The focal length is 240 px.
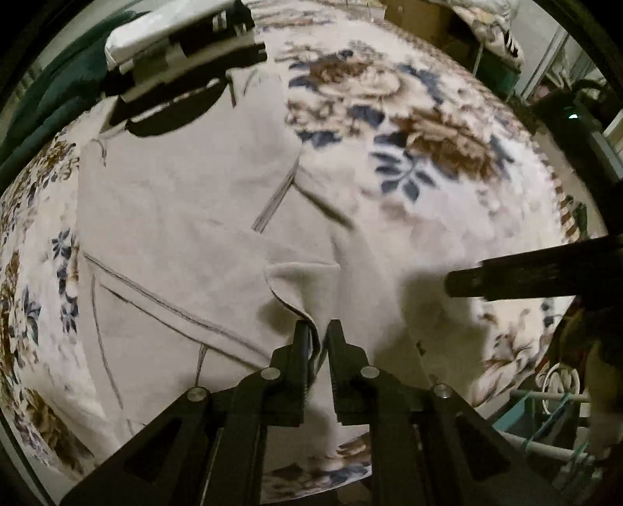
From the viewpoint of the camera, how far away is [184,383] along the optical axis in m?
0.16

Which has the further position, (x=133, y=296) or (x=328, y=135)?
(x=328, y=135)

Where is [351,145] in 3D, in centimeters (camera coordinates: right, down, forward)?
(3.8, -11.8, 21.5)

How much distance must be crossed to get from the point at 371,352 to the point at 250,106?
286 mm

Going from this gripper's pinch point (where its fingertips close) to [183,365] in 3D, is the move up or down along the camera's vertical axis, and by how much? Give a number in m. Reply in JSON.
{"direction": "down", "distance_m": 0.050}

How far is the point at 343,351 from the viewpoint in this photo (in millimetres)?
90

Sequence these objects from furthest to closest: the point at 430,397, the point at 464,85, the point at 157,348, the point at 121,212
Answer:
1. the point at 464,85
2. the point at 121,212
3. the point at 157,348
4. the point at 430,397

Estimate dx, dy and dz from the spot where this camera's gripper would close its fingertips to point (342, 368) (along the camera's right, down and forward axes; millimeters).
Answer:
(11, 5, -49)

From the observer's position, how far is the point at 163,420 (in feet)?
0.16

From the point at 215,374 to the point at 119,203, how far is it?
0.699ft

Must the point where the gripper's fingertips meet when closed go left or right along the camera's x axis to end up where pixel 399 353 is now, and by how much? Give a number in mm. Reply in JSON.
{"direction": "right", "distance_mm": 67}

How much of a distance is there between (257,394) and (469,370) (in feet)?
0.48

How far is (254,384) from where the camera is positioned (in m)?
0.07

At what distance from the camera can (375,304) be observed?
0.17 meters

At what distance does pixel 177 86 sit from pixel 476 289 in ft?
1.45

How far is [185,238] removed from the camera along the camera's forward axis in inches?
7.13

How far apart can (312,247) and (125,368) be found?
20.9 centimetres

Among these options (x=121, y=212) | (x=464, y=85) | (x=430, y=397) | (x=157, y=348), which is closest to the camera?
(x=430, y=397)

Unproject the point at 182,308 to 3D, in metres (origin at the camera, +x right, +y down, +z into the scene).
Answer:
(-0.104, 0.035, 0.165)

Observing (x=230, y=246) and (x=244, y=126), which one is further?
(x=244, y=126)

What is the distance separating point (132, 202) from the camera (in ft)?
0.64

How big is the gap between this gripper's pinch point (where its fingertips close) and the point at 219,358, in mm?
92

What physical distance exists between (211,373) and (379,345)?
13.4 cm

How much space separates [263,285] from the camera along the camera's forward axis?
0.18 m

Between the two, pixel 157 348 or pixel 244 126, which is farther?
pixel 244 126

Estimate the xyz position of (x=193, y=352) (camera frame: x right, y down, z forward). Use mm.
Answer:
(-97, 72, 164)

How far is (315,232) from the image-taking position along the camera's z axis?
0.19 m
